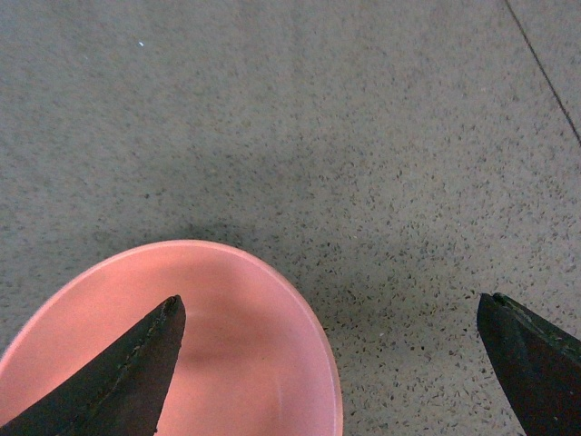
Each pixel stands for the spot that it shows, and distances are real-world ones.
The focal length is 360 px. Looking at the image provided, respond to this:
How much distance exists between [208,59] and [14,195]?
179 mm

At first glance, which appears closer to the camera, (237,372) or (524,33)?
(237,372)

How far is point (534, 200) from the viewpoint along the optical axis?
0.235 metres

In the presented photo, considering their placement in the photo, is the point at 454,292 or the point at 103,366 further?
the point at 454,292

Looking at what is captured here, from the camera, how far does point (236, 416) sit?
18.5cm

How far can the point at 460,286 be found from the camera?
0.692 feet

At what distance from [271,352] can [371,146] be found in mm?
155

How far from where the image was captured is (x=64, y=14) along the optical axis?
33.9 centimetres

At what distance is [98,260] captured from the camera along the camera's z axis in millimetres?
226

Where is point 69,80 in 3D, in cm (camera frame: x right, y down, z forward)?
(-18.5, -11.9, 30.0)

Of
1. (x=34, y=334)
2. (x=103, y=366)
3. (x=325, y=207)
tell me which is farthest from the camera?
(x=325, y=207)

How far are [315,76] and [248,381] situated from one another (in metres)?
0.228

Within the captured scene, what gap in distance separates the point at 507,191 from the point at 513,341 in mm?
184

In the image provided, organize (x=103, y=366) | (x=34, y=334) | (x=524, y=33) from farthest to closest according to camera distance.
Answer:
1. (x=524, y=33)
2. (x=34, y=334)
3. (x=103, y=366)

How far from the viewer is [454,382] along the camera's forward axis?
0.618 ft

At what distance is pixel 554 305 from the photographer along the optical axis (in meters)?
0.204

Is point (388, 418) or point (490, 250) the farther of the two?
point (490, 250)

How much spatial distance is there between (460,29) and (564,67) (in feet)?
0.286

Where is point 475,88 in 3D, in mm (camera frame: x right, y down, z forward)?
(144, -104, 280)

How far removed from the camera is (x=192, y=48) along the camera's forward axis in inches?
12.24

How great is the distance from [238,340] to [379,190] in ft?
0.427

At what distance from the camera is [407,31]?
31.1 centimetres

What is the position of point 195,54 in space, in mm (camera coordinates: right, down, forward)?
(-81, -144, 307)
